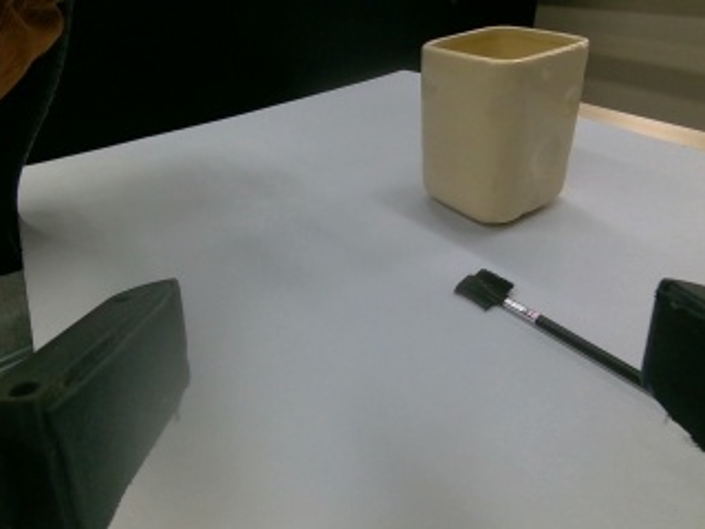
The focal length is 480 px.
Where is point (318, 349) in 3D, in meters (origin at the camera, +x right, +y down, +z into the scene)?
(-0.017, 0.043, 0.246)

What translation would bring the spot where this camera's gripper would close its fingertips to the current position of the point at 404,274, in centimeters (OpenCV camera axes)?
(1.8, -0.2, 17.9)

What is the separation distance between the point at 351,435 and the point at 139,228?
0.25 meters

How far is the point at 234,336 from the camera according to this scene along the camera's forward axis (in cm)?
26.0

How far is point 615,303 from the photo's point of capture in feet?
0.83

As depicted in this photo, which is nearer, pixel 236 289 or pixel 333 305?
pixel 333 305

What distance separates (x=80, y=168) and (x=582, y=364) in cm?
47.4

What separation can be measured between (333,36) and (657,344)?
102.2cm

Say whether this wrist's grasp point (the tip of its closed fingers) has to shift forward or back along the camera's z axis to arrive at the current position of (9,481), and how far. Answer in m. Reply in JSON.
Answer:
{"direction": "back", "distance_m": 0.056}

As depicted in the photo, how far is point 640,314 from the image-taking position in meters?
0.24

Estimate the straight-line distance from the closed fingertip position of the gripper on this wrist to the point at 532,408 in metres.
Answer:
0.12

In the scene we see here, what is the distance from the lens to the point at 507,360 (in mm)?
228

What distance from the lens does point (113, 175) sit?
17.86 inches

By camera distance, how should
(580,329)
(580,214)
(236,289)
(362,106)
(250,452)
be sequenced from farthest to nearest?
(362,106)
(580,214)
(236,289)
(580,329)
(250,452)

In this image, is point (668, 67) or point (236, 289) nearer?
point (236, 289)

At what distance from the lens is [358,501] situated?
17.9 cm

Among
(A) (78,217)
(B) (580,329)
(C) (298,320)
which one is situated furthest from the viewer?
(A) (78,217)

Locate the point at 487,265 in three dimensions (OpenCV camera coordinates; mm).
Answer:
(83, 1, 289)

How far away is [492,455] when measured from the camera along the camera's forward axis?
189mm

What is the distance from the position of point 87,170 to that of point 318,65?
0.64m

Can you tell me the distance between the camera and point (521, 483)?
0.18m

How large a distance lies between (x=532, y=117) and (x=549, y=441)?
0.600 ft

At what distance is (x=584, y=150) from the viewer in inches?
16.06

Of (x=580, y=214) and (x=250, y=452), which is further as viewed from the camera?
(x=580, y=214)

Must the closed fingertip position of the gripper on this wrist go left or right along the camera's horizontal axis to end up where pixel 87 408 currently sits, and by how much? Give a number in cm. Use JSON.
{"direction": "left", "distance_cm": 4.7}

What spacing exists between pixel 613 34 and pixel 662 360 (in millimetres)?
1616

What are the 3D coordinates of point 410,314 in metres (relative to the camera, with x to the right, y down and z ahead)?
(0.032, 0.027, 0.261)
